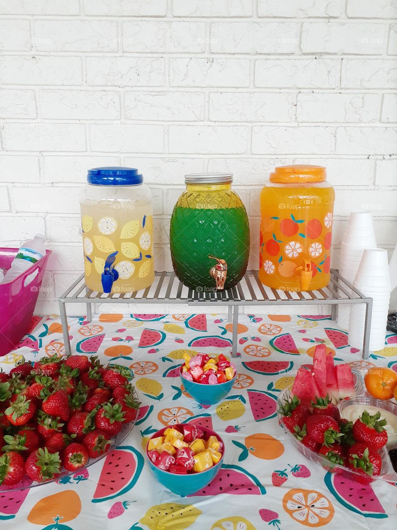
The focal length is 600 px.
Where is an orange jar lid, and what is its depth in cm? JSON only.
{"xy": [298, 174], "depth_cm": 123.4}
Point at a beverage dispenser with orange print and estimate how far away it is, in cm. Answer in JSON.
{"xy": [296, 228], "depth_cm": 125.3}
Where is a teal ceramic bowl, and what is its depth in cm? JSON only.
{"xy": [189, 479], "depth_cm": 88.0}
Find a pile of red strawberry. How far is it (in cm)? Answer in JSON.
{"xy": [337, 434], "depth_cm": 93.0}
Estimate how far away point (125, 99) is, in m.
1.373
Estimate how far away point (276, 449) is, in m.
1.003
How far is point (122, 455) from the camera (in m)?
0.989
